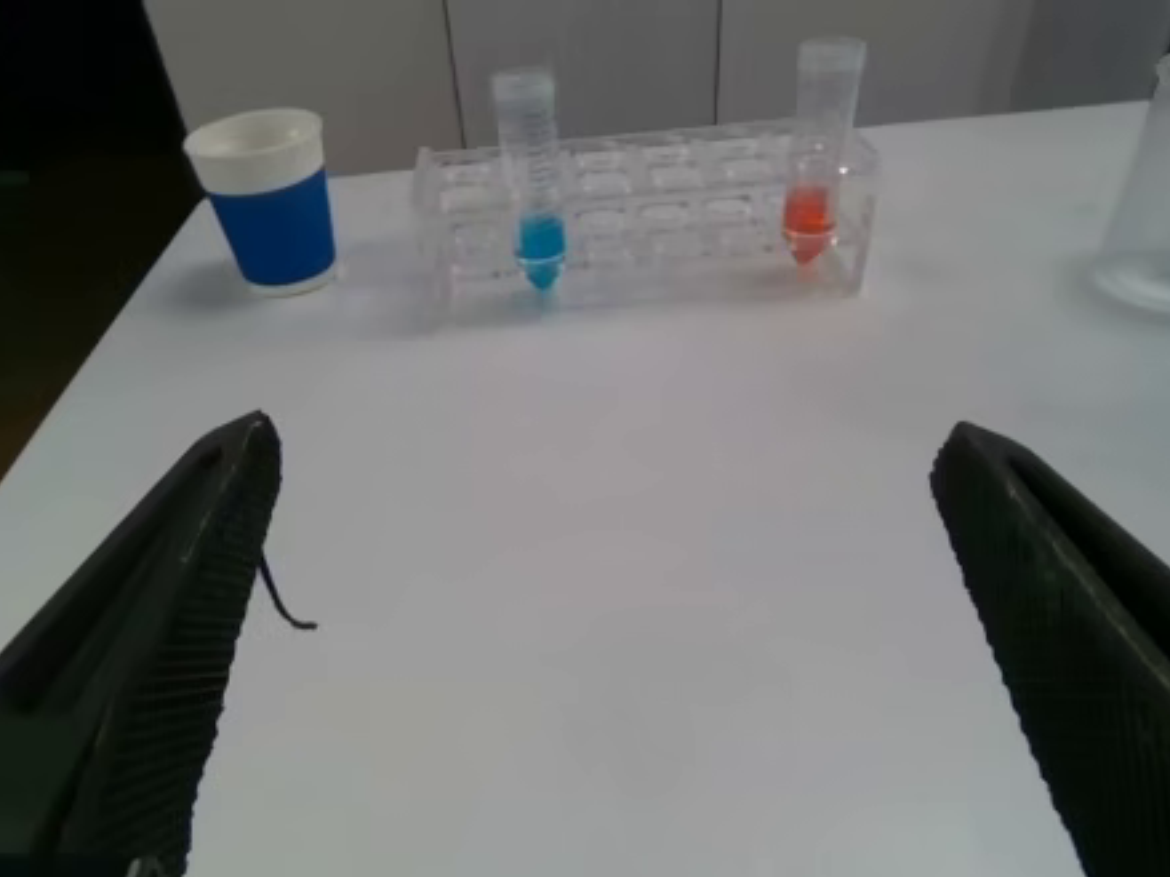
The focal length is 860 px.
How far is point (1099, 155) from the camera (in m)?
0.572
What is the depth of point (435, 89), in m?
1.302
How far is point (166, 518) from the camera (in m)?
0.097
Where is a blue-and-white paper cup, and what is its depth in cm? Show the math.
Pixel: (254, 150)
Edges: (250, 113), (270, 294)
Span in the image = √((270 - 250)² + (294 - 113)²) = 182 px
True span ≈ 10.6 cm
Distance from the camera = focal length × true span / span in the image = 860 × 10.6 / 182 = 50.1 cm
